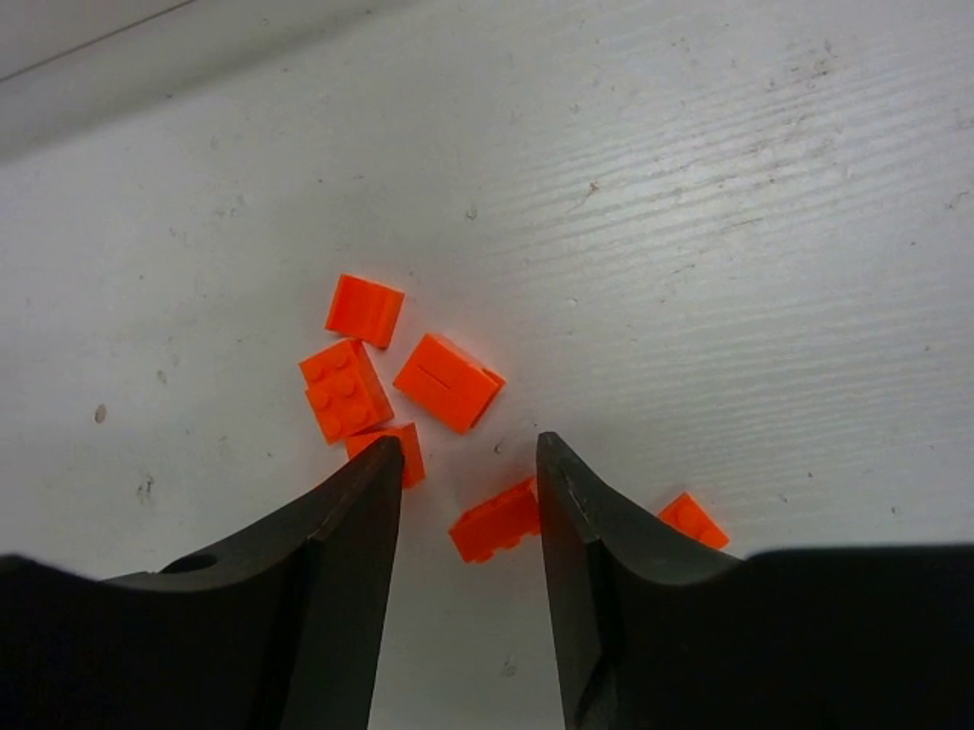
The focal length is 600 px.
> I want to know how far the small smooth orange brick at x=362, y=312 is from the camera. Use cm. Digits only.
16.2
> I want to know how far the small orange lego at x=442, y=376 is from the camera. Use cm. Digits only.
14.9
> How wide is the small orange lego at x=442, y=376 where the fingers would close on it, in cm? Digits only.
2.2
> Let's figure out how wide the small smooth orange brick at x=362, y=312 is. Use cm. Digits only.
1.8
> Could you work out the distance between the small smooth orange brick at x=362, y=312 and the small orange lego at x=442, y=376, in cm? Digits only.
3.1
